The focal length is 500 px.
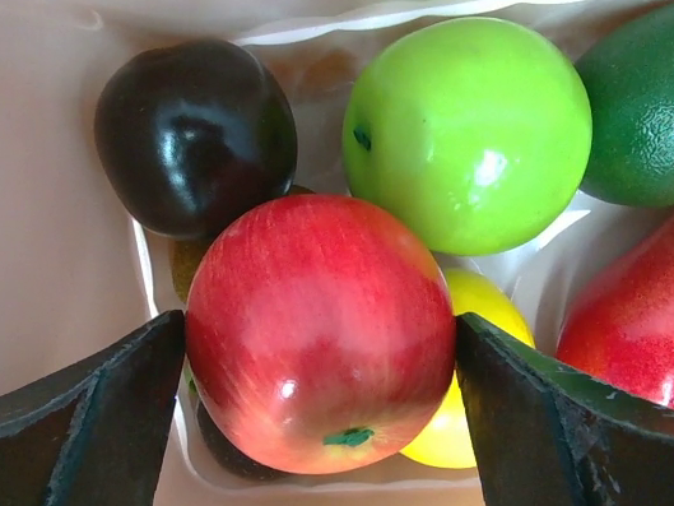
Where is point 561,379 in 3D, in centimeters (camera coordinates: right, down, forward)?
(4.2, 2.4, 9.5)

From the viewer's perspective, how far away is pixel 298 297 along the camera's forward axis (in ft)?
0.38

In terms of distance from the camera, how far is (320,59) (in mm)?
185

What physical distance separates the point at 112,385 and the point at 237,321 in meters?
0.03

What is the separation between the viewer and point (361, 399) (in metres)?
0.11

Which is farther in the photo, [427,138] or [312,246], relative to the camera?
[427,138]

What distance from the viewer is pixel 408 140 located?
0.488 ft

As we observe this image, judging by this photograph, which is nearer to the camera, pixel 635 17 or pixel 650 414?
pixel 650 414

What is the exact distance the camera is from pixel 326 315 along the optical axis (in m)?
0.11

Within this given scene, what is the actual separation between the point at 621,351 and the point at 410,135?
11.1cm

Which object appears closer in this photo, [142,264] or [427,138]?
[427,138]

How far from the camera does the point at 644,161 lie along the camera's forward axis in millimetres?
160

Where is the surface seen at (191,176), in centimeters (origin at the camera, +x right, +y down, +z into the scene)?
(-4.4, -2.3, 14.8)

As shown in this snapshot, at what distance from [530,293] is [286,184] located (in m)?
0.13

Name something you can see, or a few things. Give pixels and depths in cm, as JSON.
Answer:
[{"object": "dark plum", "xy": [194, 134], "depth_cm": 14.5}, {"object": "red apple", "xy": [324, 261], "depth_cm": 11.9}, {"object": "green apple", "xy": [465, 134], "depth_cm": 14.2}]

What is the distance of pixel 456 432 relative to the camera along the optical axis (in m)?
0.18

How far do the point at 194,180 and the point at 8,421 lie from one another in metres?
0.09

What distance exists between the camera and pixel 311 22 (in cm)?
17.0
